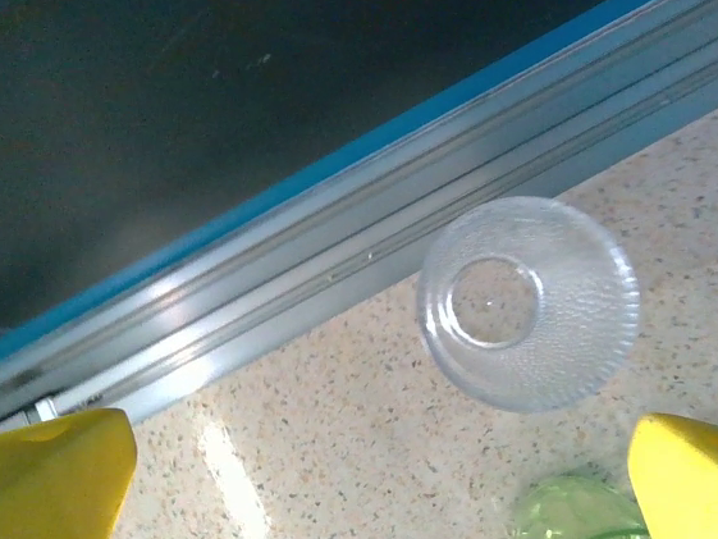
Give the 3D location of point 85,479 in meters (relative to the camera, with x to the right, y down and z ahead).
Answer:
(-0.045, 0.034, 0.083)

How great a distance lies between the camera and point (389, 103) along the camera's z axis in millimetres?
249

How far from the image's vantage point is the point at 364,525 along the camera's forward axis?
9.67 inches

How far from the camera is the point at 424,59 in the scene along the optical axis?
22.3 cm

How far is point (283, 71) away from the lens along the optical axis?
0.177m

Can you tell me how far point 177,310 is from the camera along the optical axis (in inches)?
10.88

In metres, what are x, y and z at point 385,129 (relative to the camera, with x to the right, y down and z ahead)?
(0.015, -0.076, 0.268)

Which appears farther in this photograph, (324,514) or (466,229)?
(324,514)

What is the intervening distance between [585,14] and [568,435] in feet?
0.721

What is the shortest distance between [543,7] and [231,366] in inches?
9.29

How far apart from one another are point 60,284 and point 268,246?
108 millimetres

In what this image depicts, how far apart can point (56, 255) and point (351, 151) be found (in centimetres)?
15.1

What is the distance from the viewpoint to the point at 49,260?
22.6 centimetres

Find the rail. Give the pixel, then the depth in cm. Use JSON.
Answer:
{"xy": [347, 251], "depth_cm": 26.4}

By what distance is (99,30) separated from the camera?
0.121 meters

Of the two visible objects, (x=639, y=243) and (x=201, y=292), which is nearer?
(x=639, y=243)

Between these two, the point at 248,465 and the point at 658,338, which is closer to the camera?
the point at 658,338

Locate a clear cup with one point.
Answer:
(527, 304)

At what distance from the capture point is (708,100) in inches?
9.55
